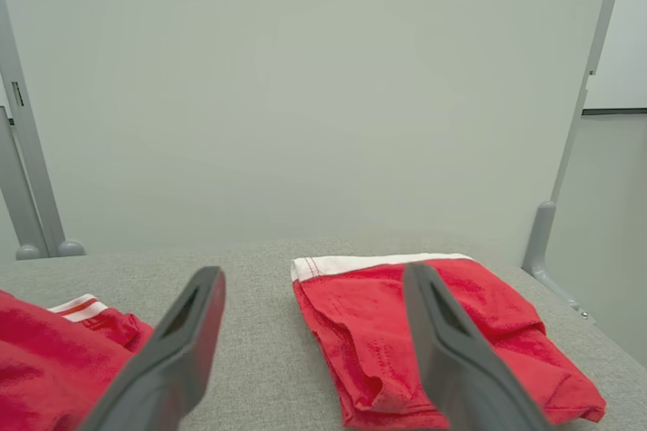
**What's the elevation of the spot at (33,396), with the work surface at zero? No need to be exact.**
Its height is 70mm.

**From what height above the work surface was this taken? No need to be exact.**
The camera is at 216mm.

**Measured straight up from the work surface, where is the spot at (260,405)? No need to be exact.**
It's 0mm up.

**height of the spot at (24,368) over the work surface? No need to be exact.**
Its height is 76mm.

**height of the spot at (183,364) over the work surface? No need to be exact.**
Its height is 159mm.

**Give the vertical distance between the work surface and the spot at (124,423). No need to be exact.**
Its height is 160mm.

